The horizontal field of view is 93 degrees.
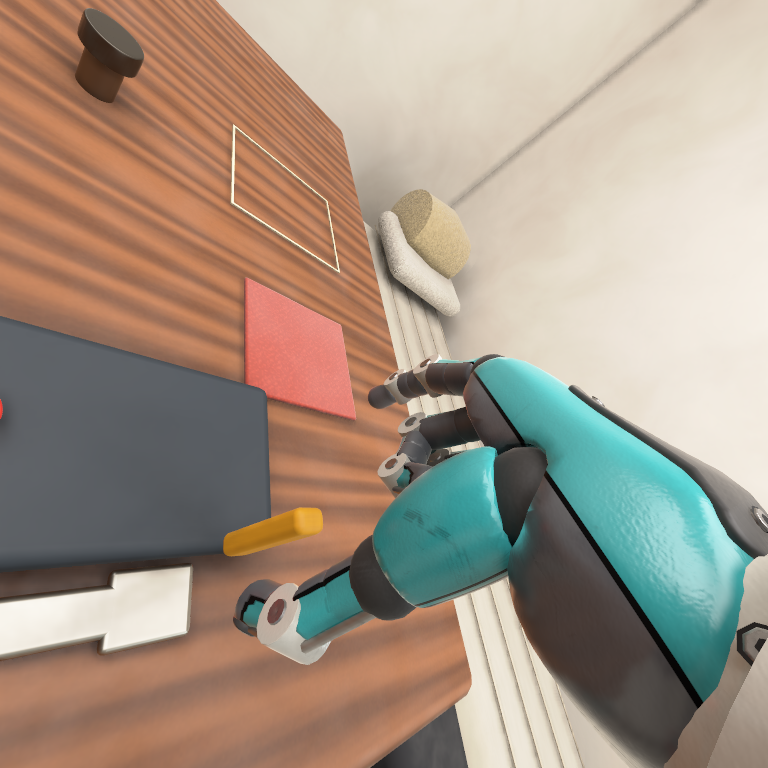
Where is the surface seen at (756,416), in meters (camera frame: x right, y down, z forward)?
(1.066, 0.093, 1.039)

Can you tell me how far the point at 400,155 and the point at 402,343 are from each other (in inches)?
40.95

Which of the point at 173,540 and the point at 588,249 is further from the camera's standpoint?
the point at 588,249

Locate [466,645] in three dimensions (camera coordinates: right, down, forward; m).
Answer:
(0.196, 0.623, 0.865)

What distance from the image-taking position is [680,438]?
113.6 cm

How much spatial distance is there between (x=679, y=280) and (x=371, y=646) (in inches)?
60.45

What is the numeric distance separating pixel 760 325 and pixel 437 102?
4.806 ft

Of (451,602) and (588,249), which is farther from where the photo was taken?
(588,249)

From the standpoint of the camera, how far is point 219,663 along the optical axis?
0.518 ft

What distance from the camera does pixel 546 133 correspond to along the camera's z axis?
175.3 cm

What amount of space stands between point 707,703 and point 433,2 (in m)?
1.89

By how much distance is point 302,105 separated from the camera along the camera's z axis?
0.54 metres

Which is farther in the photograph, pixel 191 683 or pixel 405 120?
pixel 405 120

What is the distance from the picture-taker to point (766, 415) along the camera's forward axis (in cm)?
102.6

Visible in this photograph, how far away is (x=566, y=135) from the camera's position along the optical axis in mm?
1679

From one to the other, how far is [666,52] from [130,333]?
2.24m

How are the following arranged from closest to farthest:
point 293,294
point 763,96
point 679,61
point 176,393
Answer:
1. point 176,393
2. point 293,294
3. point 763,96
4. point 679,61

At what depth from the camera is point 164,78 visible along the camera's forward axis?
0.31 metres

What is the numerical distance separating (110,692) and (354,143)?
1.96 m

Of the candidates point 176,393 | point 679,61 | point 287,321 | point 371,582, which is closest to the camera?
point 371,582

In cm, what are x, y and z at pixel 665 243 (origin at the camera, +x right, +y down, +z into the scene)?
(100.9, -50.4, 130.1)

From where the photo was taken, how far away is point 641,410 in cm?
122.0

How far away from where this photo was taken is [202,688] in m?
0.15
